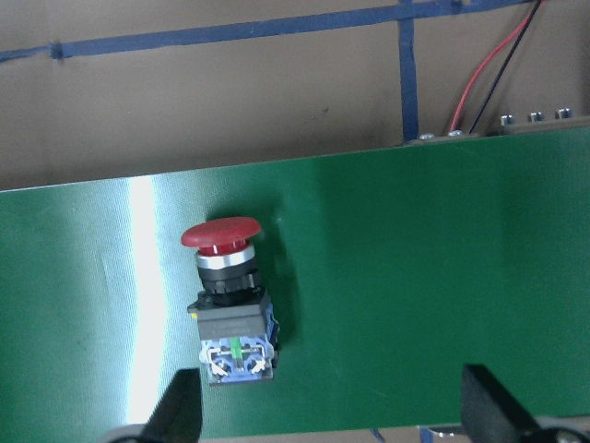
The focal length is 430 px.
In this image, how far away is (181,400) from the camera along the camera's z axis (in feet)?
0.41

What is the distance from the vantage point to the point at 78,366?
0.24 m

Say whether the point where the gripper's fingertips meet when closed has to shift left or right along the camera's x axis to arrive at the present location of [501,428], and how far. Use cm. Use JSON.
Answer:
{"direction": "right", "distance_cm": 4.4}

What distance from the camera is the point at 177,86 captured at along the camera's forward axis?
29.1cm

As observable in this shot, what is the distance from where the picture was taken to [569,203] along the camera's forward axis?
217mm

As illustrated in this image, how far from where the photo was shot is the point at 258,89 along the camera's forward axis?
288mm

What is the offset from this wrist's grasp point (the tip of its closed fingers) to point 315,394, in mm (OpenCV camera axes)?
(-1, 38, 76)

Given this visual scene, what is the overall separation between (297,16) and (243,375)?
22.3 centimetres

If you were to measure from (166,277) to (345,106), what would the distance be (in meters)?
0.16

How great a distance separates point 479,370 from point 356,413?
0.382 feet

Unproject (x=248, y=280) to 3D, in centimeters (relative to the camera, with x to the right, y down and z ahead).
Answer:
(-2.4, 2.9, 21.0)

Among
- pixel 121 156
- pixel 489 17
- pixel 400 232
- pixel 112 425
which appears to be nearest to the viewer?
pixel 400 232

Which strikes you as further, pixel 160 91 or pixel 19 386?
pixel 160 91

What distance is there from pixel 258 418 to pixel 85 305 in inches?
4.56

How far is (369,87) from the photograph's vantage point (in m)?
0.28

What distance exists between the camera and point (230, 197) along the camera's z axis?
0.23 meters

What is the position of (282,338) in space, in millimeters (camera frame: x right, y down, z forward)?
(-8, 64, 235)

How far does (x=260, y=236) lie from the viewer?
229mm

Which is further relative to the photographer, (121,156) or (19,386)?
(121,156)

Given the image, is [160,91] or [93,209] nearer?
[93,209]

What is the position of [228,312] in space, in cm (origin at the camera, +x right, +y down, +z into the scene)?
(-3.3, 4.3, 20.4)

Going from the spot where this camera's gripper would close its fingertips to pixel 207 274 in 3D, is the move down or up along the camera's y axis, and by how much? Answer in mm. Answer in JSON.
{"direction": "up", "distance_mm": 32}

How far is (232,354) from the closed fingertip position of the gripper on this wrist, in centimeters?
6.6

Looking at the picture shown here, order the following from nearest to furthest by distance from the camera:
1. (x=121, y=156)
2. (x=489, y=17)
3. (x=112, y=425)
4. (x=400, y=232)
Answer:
(x=400, y=232) < (x=112, y=425) < (x=489, y=17) < (x=121, y=156)

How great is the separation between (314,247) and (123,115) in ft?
0.56

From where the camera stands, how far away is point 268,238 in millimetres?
229

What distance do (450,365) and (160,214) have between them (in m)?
0.17
